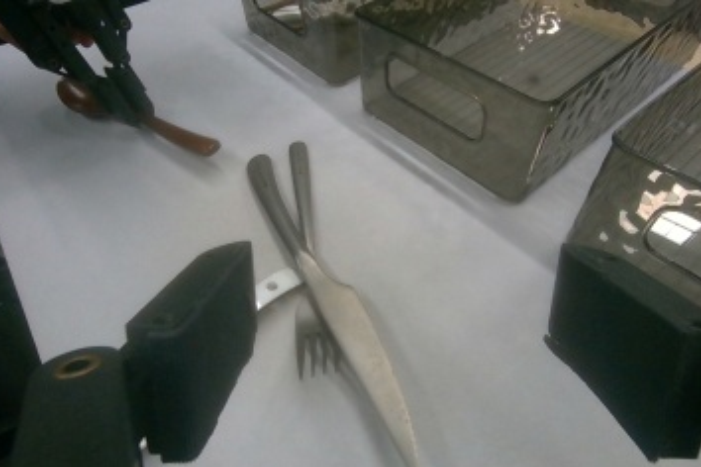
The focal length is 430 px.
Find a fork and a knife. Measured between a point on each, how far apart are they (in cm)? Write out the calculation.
Fork: pixel (315, 343), depth ≈ 22.0 cm
Knife: pixel (337, 301), depth ≈ 22.2 cm
Offset in the image plane ≈ 2.4 cm
Depth offset = 22.2 - 22.0 = 0.2 cm
Straight-line distance = √(offset in the image plane² + depth offset²) = √(2.4² + 0.2²) = 2.4 cm
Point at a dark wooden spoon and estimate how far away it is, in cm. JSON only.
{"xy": [76, 97], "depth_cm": 32.3}
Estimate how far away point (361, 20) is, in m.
0.283
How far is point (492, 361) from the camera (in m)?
0.213
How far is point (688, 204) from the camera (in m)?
0.187
